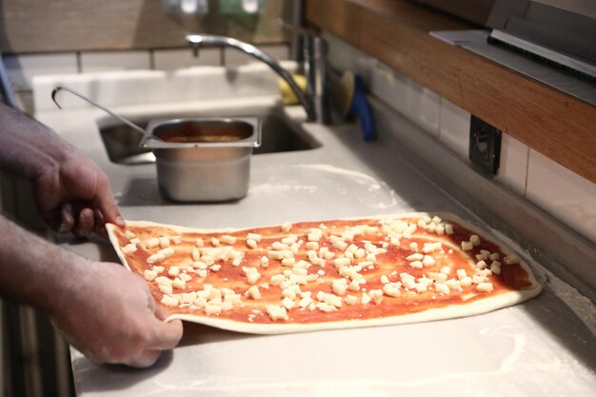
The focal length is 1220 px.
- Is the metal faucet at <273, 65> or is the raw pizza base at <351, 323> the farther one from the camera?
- The metal faucet.
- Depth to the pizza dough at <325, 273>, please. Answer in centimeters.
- 136.8 cm.
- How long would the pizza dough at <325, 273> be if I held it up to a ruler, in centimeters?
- 45.6 cm.
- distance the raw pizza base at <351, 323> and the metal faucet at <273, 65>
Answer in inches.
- 29.1 in.
